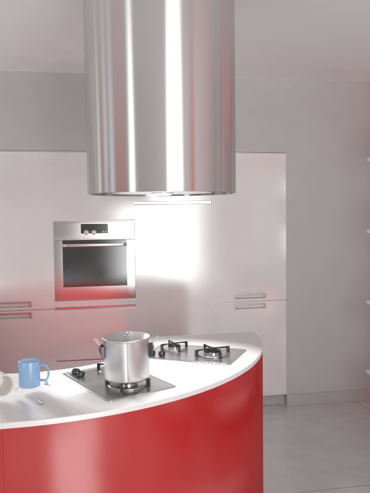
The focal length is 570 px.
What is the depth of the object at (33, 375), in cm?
223.2
